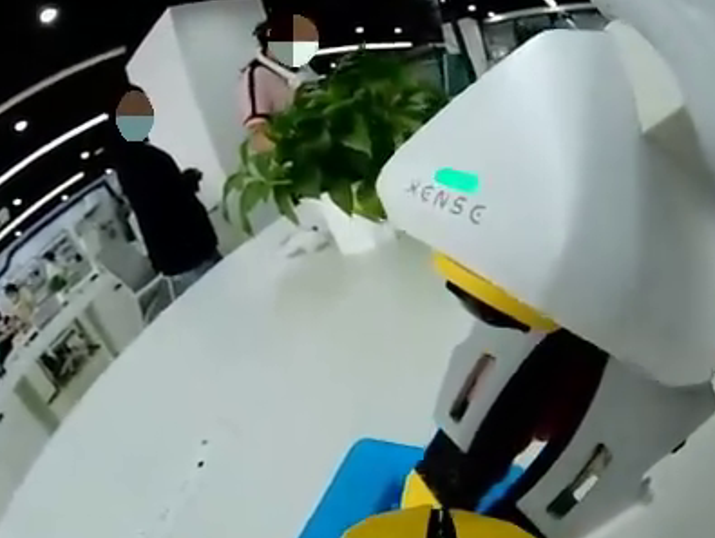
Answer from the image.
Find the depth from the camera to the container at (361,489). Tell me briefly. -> Close to 23.5 cm.
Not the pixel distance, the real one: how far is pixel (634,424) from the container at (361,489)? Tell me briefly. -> I get 21.1 cm.
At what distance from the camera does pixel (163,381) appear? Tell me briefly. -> Estimated at 57.2 cm.
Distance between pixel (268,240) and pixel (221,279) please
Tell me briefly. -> Close to 18.6 cm.
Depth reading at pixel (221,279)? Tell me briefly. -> Depth: 90.8 cm.
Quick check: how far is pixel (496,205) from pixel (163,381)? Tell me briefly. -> 65.9 cm
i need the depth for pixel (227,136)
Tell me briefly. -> Looks like 277.3 cm.
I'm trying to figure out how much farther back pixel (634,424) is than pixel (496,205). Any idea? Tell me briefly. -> 2.3 cm.
